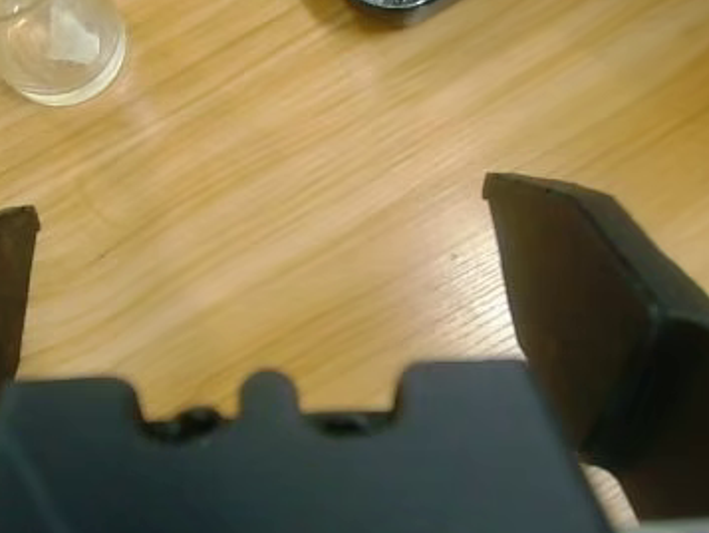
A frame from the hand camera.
Q1. Report the depth value at the point at (431, 297). Answer in m. A rough figure will do.
A1. 0.28 metres

Q2. Work out how far the point at (567, 327) is from the camera's viewpoint. Answer in m. A rough figure will do.
A2. 0.10 metres

Q3. The point at (586, 132) is further than the point at (82, 360) by how much, in m? A rough figure will do.
A3. 0.04 metres

Q4. Determine the distance from the point at (586, 132) to the point at (431, 297). Answer in m. A rough figure will do.
A4. 0.11 metres

Q5. I'd like the distance from the camera to the point at (690, 199). Answer in m. A rough figure will do.
A5. 0.30 metres

